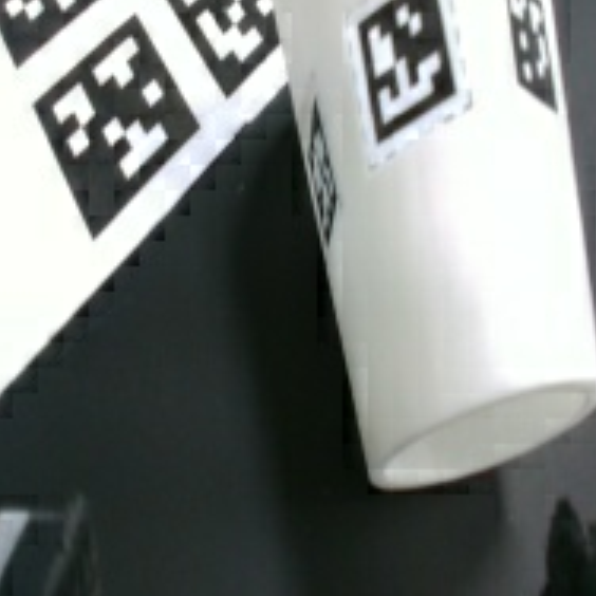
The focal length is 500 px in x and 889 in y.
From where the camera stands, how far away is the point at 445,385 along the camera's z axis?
11.9 centimetres

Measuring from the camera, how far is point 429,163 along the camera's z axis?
0.124m

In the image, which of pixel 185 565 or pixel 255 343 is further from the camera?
pixel 255 343

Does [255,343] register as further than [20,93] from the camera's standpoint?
No

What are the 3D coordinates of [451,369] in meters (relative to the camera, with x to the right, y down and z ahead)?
(0.036, 0.010, 0.119)

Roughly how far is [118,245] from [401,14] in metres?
0.111

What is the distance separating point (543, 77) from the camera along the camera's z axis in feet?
0.432

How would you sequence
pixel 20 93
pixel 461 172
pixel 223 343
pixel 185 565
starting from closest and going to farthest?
pixel 461 172, pixel 185 565, pixel 223 343, pixel 20 93

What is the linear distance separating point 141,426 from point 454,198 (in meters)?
0.106

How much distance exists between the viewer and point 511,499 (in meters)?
0.163

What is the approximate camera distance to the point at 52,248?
18.2cm

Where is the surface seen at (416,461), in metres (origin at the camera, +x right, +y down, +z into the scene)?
(0.035, 0.027, 0.147)

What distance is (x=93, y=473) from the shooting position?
159mm

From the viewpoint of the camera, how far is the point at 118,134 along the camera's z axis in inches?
7.81

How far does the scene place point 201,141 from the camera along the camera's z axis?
19.9cm

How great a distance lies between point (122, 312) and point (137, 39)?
7.5 cm

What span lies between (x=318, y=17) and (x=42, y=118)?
121 mm

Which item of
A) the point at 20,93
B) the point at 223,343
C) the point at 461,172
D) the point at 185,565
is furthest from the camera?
the point at 20,93

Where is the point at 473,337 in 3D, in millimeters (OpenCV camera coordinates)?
(41, 5, 118)

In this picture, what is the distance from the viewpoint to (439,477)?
15.8 cm

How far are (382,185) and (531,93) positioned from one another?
4.0 centimetres

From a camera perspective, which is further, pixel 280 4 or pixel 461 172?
pixel 280 4

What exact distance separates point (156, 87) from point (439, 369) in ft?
0.456
